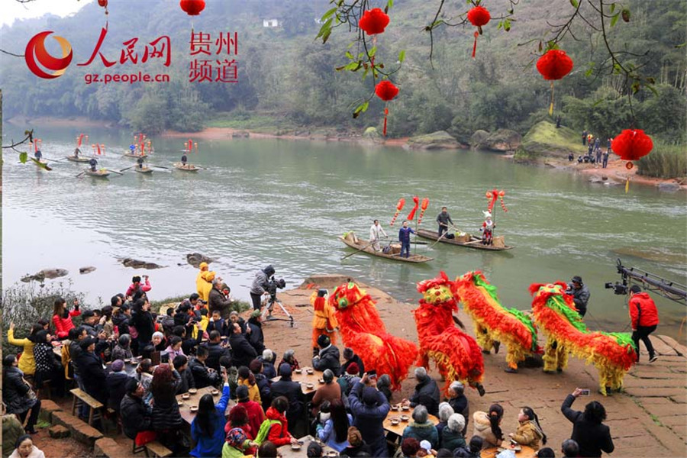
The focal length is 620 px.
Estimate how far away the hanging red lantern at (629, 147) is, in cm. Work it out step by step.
Endpoints: (610, 145), (653, 145)
Real size ≈ 29.1 cm
Apparent size = 653 - 610 = 43 px
Depth = focal length × real size / apparent size = 620 × 29.1 / 43 = 419.6 cm
